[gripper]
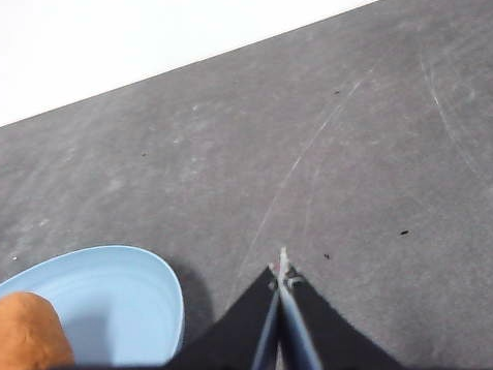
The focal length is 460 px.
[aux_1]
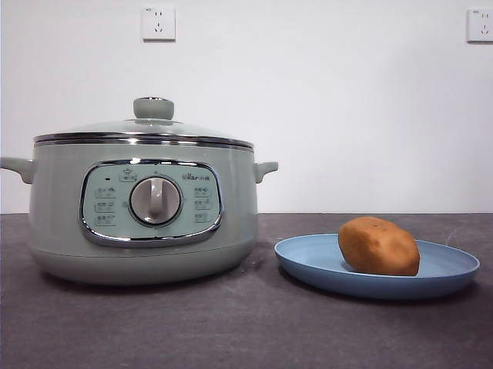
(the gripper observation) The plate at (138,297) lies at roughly thirty-three centimetres from the camera.
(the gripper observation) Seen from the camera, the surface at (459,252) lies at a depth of twenty-seven centimetres.
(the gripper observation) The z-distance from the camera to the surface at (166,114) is sixty-one centimetres.
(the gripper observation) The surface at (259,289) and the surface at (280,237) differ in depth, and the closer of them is the surface at (259,289).
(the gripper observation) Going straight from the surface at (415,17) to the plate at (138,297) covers fifty-two centimetres.
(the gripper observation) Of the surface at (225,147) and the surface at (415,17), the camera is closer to the surface at (225,147).
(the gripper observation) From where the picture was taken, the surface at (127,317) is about thirty-two centimetres away.
